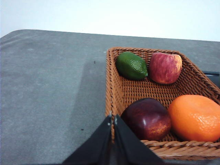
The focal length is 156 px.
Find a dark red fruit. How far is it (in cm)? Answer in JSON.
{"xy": [147, 118], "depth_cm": 19.7}
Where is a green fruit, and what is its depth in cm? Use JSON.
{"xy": [131, 65], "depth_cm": 34.7}
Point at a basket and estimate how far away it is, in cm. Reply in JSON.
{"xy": [113, 89], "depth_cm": 24.6}
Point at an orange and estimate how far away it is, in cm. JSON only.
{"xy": [195, 118], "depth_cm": 20.6}
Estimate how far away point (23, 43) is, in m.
0.55
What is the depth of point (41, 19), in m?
0.67
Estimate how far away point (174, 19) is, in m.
0.69
